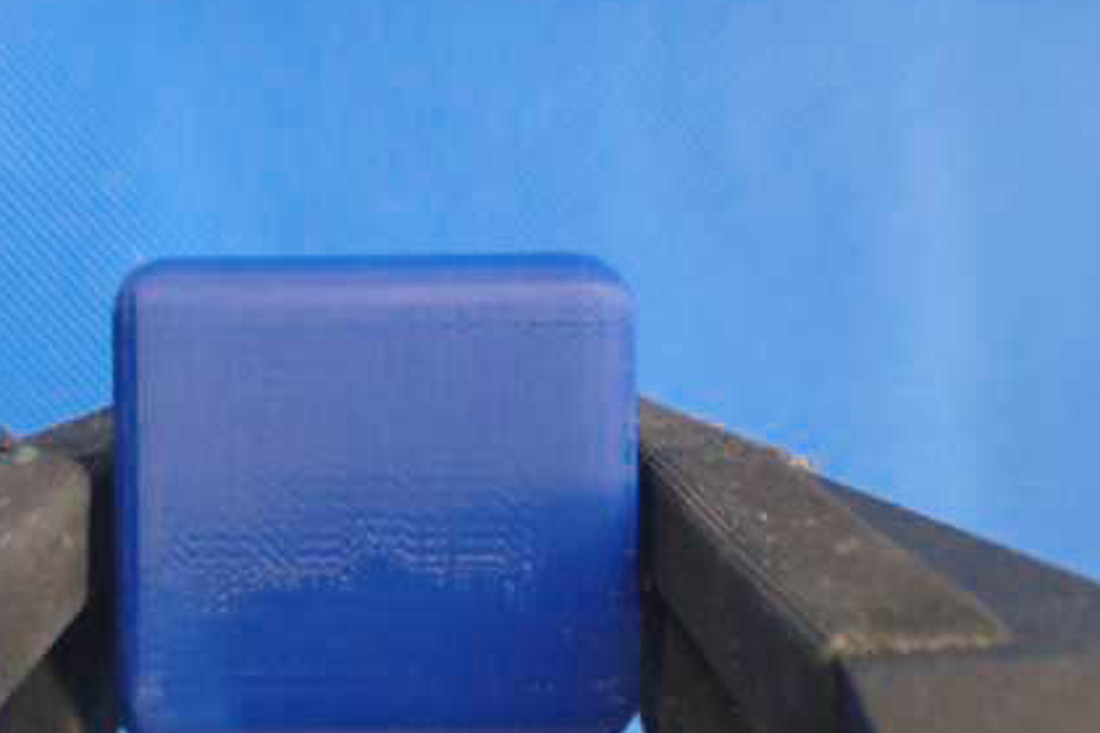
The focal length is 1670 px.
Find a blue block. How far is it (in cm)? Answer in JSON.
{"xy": [379, 458], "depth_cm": 12.8}
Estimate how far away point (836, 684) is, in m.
0.10
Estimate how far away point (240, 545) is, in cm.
12.8
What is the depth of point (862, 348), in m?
0.24
